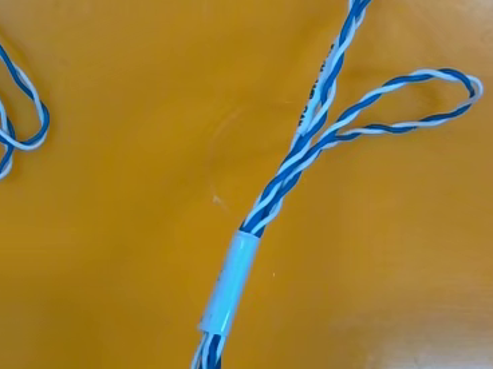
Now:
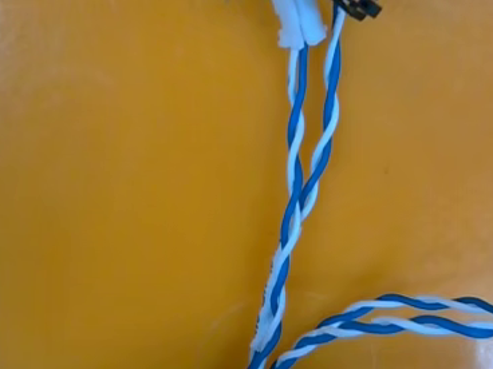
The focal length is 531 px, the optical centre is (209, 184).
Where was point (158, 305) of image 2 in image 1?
[206, 87]
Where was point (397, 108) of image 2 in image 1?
out of view
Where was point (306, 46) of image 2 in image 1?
out of view
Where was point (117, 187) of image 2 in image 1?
out of view
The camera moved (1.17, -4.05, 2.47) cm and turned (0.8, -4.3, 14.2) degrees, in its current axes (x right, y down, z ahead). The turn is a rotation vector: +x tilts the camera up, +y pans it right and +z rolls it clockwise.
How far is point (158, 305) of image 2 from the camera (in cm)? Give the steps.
Match in image 1: (206, 87)
Lens distortion: small
Corrected for the turn = (206, 87) rotated by (-0.8, 4.3, -14.2) degrees = (223, 93)
Shift in y = 93 − 305 = -212 px
Pixels from centre = 93 − 184 = -91 px
Depth = (focal length × move down − pixels from centre × move ahead) / shift = (531 × (-4.05) − (-91) × 2.47) / (-212) = (-2150.55 − (-224.77)) / (-212) = -1925.78 / (-212) = 9.1 cm
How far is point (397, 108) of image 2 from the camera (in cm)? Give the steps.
Match in image 1: out of view, so can't triangulate
Estimated depth ≈ 8.0 cm
